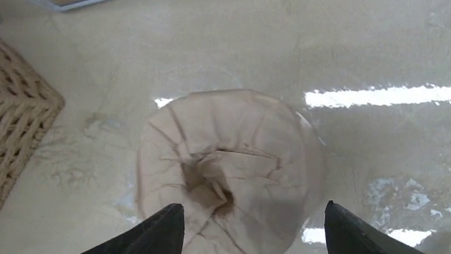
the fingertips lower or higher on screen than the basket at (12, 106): Lower.
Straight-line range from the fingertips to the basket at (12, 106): 26 cm.
